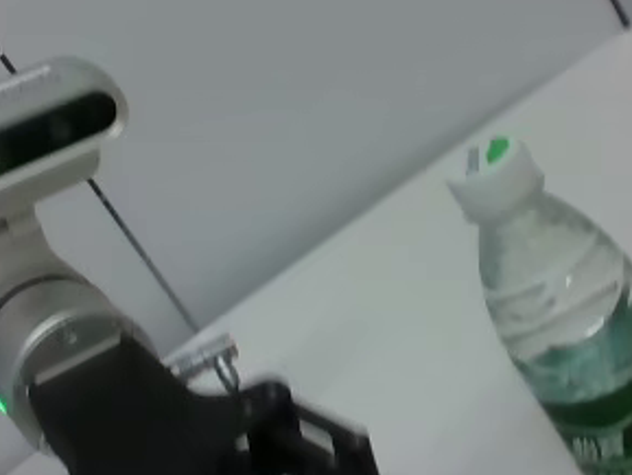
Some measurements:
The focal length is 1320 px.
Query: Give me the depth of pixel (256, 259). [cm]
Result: Approximately 99.4 cm.
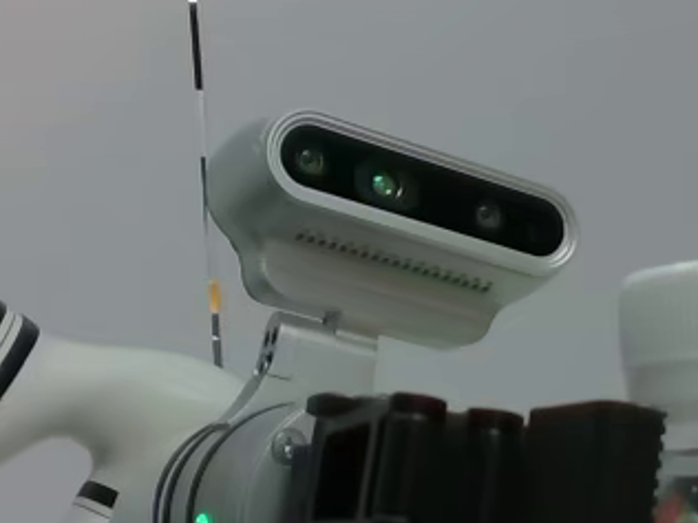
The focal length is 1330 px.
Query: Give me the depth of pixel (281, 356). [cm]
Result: Approximately 36.7 cm.
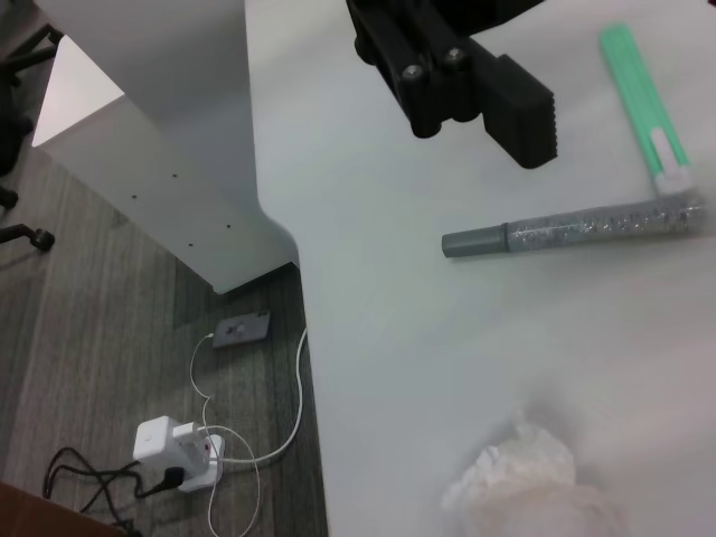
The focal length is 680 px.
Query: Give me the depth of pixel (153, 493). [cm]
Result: Approximately 144.3 cm.
